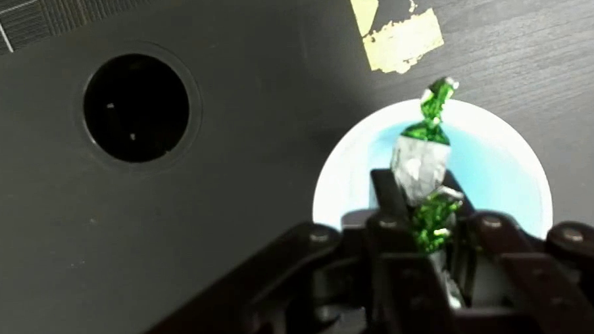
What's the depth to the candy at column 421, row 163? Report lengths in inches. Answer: 6.2in
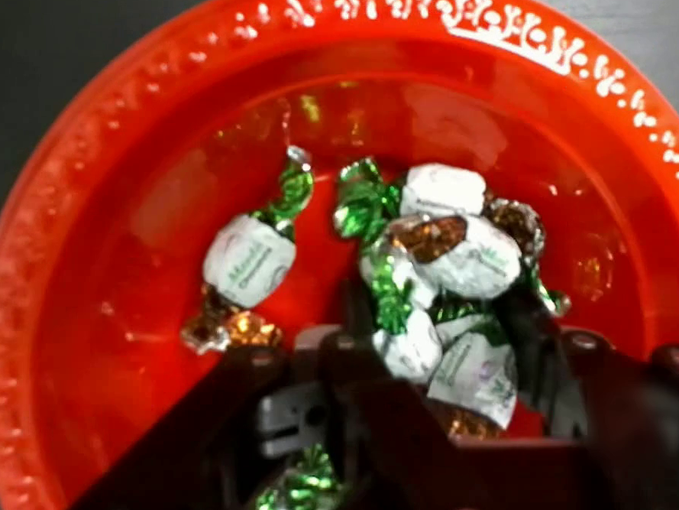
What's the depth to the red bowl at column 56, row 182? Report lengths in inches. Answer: 4.3in
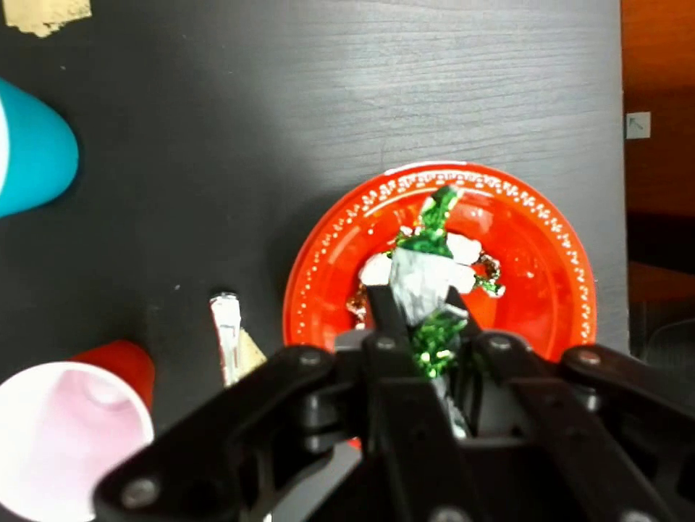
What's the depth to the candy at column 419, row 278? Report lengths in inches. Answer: 6.2in
